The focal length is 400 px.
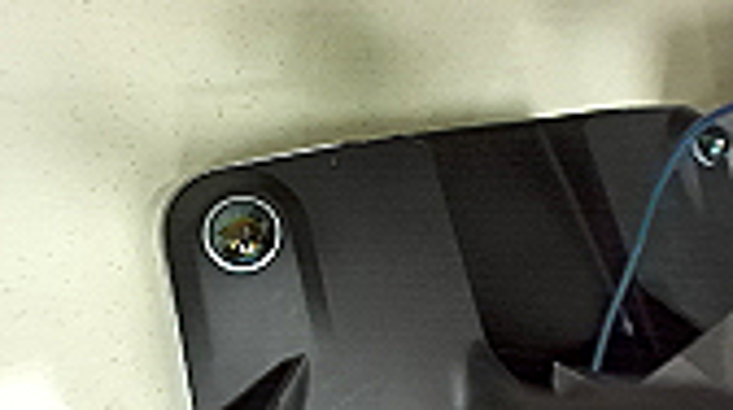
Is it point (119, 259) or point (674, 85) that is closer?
point (119, 259)

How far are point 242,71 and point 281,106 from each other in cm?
7.4

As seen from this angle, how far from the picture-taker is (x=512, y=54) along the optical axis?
0.766m

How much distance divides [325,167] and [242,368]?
155 millimetres

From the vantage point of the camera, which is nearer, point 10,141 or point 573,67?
point 10,141

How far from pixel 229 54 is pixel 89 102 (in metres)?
0.192

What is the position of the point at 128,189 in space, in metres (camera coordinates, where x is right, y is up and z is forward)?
(-0.308, 0.019, 0.514)

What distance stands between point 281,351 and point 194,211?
11.4 centimetres

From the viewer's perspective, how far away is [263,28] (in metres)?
0.600

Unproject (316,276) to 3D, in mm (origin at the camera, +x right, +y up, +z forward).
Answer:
(-37, -54, 293)

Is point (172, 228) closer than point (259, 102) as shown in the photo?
Yes

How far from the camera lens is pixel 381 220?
31.7 centimetres

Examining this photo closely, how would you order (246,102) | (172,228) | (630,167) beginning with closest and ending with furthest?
(172,228) < (630,167) < (246,102)

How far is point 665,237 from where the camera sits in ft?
1.383

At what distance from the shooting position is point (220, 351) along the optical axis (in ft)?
0.861

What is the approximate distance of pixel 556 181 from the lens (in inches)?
17.12

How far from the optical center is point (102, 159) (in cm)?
50.8

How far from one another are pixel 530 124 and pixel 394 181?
21.9 cm

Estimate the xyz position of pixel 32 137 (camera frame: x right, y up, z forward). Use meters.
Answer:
(-0.411, 0.082, 0.487)

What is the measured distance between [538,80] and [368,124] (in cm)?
38.2

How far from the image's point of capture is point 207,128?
0.556 metres

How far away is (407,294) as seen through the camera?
311mm

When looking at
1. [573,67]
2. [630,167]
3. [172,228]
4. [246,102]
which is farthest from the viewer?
[573,67]
